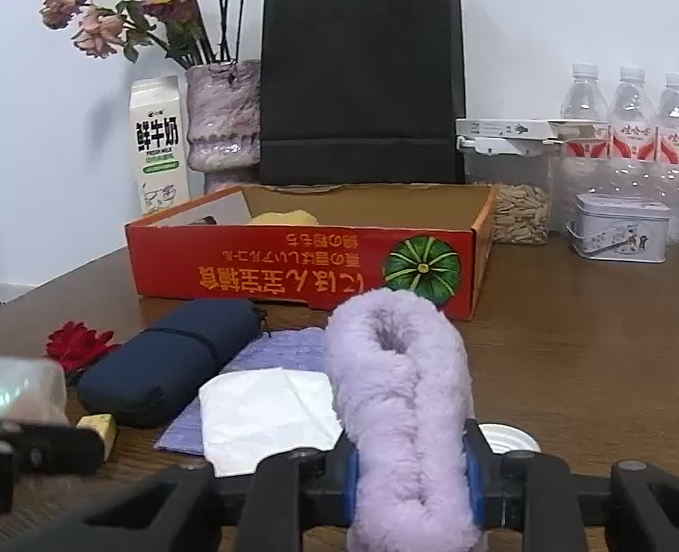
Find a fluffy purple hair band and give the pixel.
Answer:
(398, 363)

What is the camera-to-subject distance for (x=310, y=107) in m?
0.63

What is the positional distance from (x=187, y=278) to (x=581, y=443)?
36.1 centimetres

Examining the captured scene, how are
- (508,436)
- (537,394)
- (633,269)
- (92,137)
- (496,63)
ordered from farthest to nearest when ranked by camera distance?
(92,137) → (496,63) → (633,269) → (537,394) → (508,436)

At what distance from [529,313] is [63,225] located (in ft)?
3.29

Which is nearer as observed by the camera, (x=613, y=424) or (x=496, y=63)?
(x=613, y=424)

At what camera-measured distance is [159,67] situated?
2.694 feet

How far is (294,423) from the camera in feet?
0.80

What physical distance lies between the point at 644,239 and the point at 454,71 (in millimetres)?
289

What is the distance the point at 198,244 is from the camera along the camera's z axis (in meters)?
0.44

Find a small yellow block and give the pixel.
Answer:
(97,425)

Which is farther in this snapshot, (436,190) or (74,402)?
(436,190)

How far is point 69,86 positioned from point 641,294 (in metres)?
1.06

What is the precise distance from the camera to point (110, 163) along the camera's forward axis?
0.92 meters

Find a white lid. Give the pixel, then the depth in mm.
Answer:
(508,436), 216 mm

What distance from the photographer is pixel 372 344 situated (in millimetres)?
142

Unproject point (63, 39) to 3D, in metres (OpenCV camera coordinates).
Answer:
(-0.591, -0.493, 0.880)

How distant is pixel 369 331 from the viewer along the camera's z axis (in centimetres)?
14.8

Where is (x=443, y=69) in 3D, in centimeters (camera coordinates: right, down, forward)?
(11.1, -23.6, 54.2)

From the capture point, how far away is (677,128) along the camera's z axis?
1.714ft
